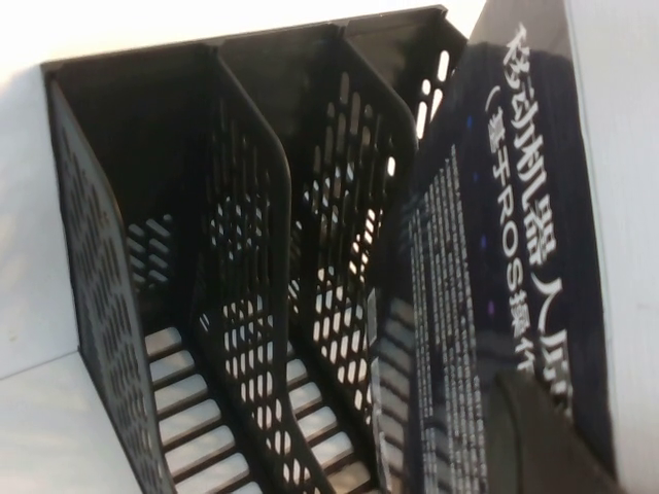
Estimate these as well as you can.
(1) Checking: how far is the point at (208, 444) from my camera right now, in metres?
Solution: 0.478 metres.
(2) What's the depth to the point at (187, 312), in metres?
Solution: 0.537 metres.
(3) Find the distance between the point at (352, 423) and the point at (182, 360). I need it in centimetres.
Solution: 15.2 centimetres.
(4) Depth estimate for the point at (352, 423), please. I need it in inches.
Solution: 20.7 inches.
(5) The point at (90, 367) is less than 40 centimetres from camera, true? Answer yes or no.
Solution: No.
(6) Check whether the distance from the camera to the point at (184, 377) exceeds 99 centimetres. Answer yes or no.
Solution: No.
